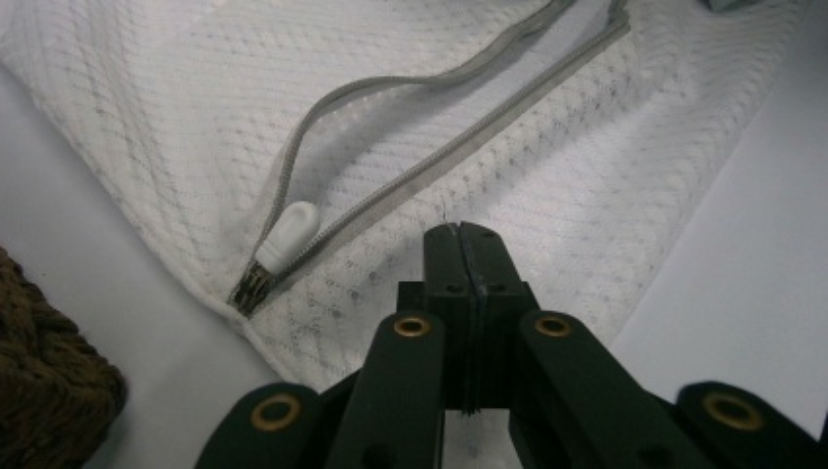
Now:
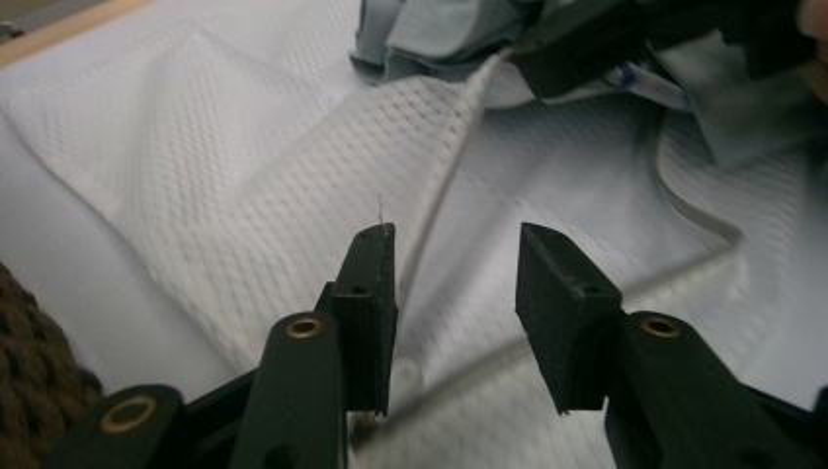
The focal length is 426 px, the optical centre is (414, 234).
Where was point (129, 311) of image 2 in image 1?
[20, 149]
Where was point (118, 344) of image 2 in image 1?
[5, 184]
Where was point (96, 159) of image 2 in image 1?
out of view
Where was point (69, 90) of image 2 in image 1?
out of view
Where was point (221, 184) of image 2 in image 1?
[135, 20]
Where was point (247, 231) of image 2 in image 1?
[164, 66]
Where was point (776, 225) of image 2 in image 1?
[773, 50]
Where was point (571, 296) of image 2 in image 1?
on the gripper
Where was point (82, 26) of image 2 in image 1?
out of view
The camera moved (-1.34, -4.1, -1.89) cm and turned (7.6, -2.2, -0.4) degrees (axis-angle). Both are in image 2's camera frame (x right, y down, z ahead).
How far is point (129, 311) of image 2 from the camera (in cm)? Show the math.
Match in image 1: (20, 149)
Lens distortion: small
With the camera's turn undone = (20, 149) rotated by (-7.6, 2.2, 0.4) degrees = (56, 206)
Parallax in y = 206 - 311 = -105 px
Pixels from centre = 206 - 234 = -28 px
Depth = (focal length * move down - pixels from centre * move ahead) / parallax = (426 * (-4.1) - (-28) * (-1.89)) / (-105) = (-1746.6 - 52.92) / (-105) = -1799.52 / (-105) = 17.1 cm
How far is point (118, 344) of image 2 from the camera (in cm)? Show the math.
Match in image 1: (5, 184)
Lens distortion: small
With the camera's turn undone = (5, 184) rotated by (-7.6, 2.2, 0.4) degrees = (38, 239)
Parallax in y = 239 - 344 = -105 px
Pixels from centre = 239 - 234 = 5 px
Depth = (focal length * move down - pixels from centre * move ahead) / parallax = (426 * (-4.1) - 5 * (-1.89)) / (-105) = (-1746.6 - (-9.45)) / (-105) = -1737.15 / (-105) = 16.5 cm
